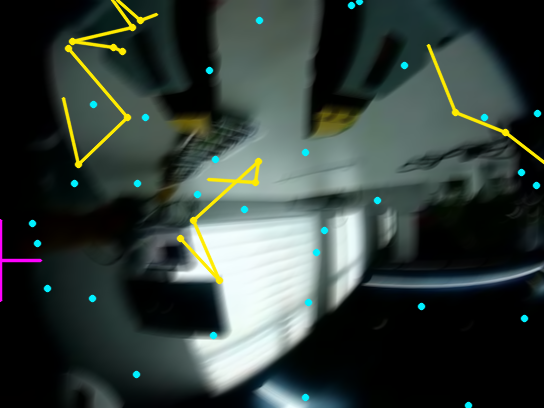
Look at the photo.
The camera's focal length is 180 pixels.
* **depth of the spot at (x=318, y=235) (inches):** 89
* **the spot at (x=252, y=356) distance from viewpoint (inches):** 50
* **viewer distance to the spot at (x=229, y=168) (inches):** 17
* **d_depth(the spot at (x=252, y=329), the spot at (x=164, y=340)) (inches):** 22
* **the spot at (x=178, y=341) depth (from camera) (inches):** 34
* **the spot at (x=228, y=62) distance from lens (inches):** 5
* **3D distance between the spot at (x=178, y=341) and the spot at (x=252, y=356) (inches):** 33
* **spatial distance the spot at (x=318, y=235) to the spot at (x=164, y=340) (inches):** 81
